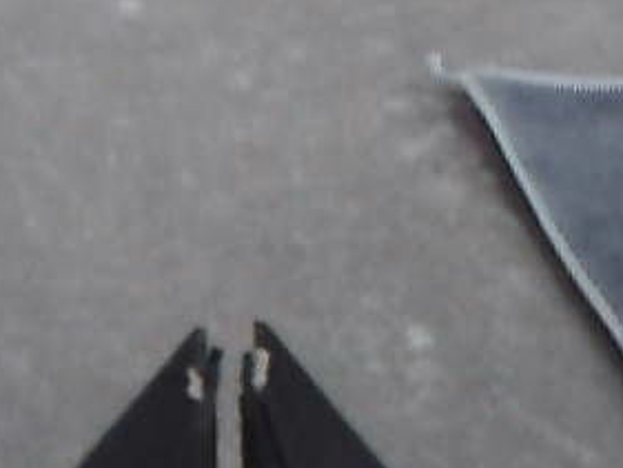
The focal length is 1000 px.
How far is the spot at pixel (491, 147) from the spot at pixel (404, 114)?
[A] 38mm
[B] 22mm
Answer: A
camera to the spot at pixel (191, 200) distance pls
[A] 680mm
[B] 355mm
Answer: B
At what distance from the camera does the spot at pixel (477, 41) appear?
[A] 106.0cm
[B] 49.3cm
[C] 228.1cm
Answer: B
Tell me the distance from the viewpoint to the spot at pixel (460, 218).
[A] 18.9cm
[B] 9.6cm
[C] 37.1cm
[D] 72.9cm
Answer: C
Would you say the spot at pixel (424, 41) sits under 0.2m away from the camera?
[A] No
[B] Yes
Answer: A
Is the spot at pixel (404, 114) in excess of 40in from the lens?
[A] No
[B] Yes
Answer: A
